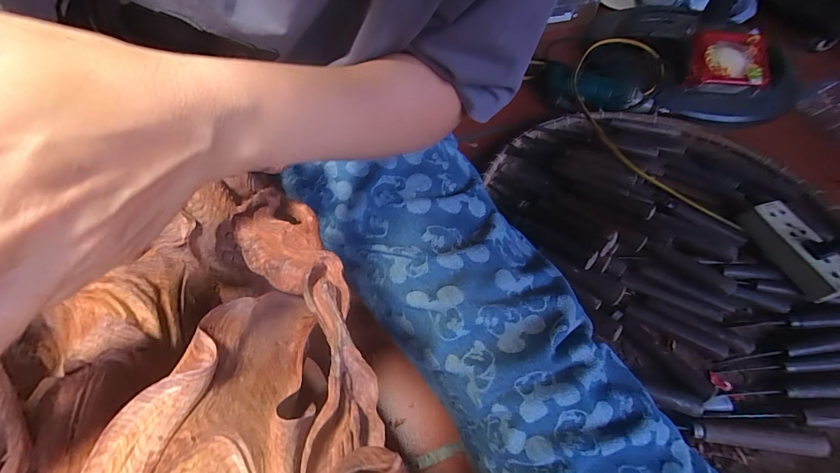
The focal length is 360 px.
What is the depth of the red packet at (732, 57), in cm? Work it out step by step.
Edge pixels: (689, 57), (768, 57)
True size ≈ 12.8 cm
Apparent size = 768 - 689 = 79 px
Depth = focal length * true size / apparent size = 360 * 12.8 / 79 = 58.3 cm
